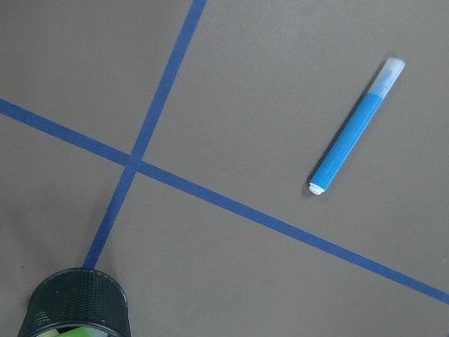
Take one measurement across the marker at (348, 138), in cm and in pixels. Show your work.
Real size ≈ 13.8 cm
Edges: (313, 193), (399, 59)
Size in the image = √((399 - 313)² + (193 - 59)²) = 159 px
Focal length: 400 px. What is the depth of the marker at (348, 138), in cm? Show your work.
Depth = focal length · real size / size in the image = 400 · 13.8 / 159 = 34.7 cm
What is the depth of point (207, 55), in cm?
31.7
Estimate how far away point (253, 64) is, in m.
0.326
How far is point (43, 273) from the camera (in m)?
0.329
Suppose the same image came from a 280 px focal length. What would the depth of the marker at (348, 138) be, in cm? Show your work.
Depth = focal length · real size / size in the image = 280 · 13.8 / 159 = 24.3 cm
